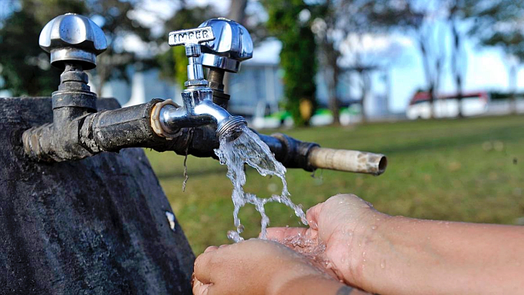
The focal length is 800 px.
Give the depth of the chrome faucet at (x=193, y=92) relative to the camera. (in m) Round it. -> around 0.78 m
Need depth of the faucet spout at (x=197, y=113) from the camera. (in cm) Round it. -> around 78 cm
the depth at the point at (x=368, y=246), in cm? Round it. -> around 75 cm
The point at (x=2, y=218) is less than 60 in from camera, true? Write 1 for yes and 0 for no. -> 1
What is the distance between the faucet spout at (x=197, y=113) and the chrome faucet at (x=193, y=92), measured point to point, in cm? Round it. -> around 2 cm
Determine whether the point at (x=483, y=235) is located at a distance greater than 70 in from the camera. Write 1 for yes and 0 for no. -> 0
